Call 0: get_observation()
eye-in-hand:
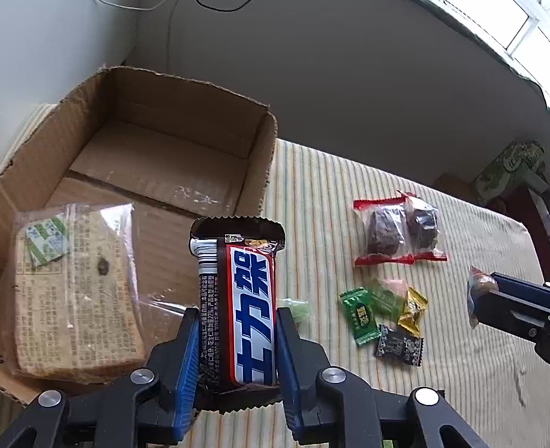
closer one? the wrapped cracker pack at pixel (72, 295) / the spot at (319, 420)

the spot at (319, 420)

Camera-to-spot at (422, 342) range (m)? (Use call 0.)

0.250 meters

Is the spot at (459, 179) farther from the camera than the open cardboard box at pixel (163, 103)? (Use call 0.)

yes

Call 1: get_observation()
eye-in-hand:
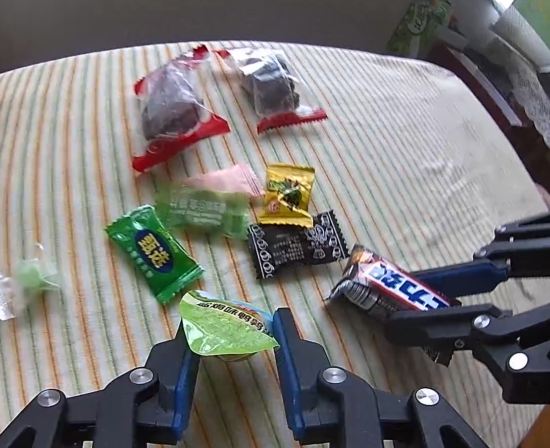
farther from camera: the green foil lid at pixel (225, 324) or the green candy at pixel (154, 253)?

the green candy

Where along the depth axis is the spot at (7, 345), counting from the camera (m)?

0.092 meters

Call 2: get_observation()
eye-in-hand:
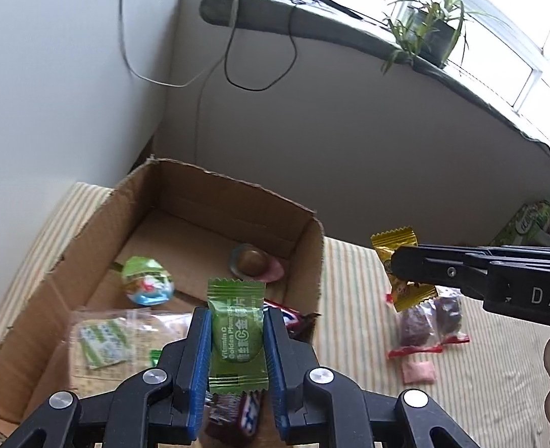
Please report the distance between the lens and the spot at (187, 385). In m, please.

0.071 meters

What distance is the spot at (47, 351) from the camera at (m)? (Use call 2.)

0.161 meters

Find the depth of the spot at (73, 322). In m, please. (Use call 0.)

0.138 meters

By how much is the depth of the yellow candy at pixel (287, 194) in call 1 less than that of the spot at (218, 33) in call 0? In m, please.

0.392 meters

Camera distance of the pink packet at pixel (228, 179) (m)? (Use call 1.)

0.164 meters

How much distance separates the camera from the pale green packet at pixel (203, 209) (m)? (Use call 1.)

0.148 meters

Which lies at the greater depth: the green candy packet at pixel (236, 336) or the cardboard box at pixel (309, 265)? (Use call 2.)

the cardboard box

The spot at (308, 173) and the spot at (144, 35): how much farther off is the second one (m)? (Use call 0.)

0.225 meters

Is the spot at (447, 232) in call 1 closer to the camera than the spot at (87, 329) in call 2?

no

